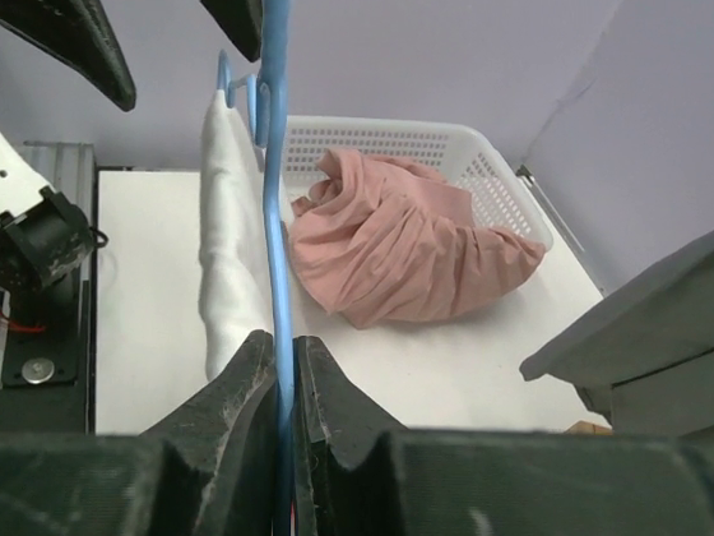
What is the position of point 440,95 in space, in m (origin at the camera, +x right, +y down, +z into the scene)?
(0.126, -0.268, 0.878)

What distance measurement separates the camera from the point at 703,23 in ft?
2.445

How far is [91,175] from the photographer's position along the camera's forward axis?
72.0cm

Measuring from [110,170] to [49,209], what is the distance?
12.62 inches

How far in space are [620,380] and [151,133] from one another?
0.660 meters

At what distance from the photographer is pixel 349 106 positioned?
843 millimetres

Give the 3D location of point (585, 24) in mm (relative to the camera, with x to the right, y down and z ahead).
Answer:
(335, -359, 860)

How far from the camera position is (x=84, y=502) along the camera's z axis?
3.0 centimetres

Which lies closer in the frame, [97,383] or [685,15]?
[97,383]

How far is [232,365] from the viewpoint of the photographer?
0.115 meters

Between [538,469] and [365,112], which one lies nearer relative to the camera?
[538,469]

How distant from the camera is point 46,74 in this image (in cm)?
66.3

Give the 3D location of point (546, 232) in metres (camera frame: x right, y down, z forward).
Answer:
(0.237, -0.044, 0.729)

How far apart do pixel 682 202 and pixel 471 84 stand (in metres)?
0.337

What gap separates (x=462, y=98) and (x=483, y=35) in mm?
104

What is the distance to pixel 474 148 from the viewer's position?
0.848m

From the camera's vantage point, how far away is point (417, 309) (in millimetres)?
661

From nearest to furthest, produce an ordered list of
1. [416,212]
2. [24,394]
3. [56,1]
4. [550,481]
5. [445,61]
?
[550,481], [56,1], [24,394], [416,212], [445,61]

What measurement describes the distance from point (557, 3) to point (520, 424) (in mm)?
586

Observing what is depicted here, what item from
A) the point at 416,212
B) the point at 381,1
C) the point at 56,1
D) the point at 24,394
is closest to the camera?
the point at 56,1

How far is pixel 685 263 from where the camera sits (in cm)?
38.2

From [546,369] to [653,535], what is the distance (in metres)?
0.446
